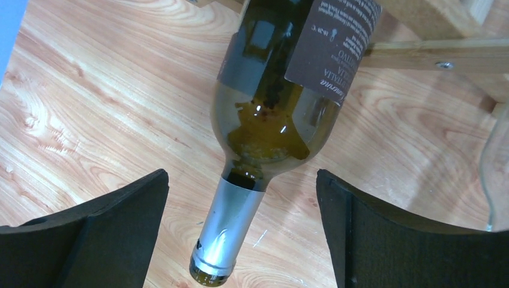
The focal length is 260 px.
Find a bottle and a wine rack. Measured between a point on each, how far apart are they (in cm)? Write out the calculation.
Bottle: at (274, 113), depth ≈ 12.7 cm
Wine rack: at (453, 49), depth ≈ 11.7 cm
Gap across the image ≈ 8.6 cm
Depth gap = 12.7 - 11.7 = 1.0 cm
Distance = √(gap across the image² + depth gap²) = √(8.6² + 1.0²) = 8.7 cm
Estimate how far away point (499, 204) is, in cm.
19.5
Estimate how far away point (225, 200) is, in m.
0.143
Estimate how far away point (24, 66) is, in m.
0.324
